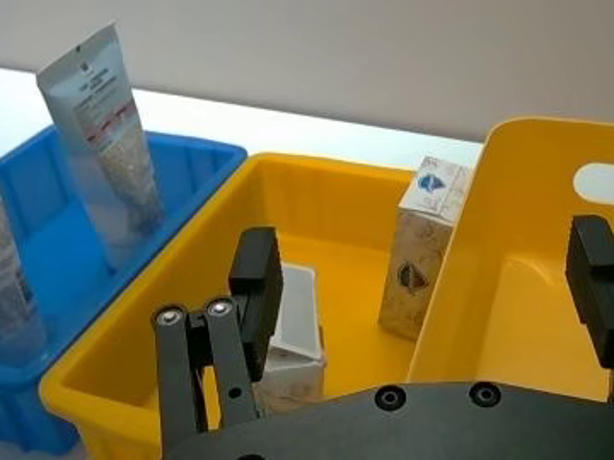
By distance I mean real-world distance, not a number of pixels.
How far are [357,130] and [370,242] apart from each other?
210 millimetres

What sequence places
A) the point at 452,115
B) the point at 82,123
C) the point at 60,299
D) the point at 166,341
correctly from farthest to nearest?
the point at 452,115 > the point at 60,299 > the point at 82,123 > the point at 166,341

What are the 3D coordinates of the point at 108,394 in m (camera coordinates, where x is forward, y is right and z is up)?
(0.378, -0.103, -0.086)

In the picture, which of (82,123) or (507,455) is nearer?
(507,455)

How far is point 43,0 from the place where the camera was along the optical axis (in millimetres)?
740

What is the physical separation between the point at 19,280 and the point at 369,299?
215mm

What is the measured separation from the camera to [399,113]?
26.17 inches

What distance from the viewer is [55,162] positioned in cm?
55.9

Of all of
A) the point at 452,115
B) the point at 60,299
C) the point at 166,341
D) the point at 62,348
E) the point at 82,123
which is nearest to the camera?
the point at 166,341

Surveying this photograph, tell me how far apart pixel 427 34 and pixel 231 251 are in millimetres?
276

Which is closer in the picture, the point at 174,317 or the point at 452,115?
the point at 174,317

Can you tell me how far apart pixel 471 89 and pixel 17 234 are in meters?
0.40

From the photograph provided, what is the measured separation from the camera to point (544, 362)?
0.41m

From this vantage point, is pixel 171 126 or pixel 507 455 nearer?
pixel 507 455

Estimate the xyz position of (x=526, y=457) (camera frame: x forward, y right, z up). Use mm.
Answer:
(105, 35, -36)

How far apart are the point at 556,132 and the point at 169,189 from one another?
29.8 centimetres

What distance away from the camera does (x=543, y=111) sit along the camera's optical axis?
603mm

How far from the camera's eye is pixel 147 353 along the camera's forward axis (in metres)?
0.41

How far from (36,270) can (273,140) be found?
0.25m

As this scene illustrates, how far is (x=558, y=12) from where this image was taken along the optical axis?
0.54 metres

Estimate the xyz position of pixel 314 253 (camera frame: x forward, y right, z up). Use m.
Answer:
(0.510, 0.007, -0.016)

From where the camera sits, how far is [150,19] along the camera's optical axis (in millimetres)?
703

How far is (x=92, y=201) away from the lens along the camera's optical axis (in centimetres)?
47.0
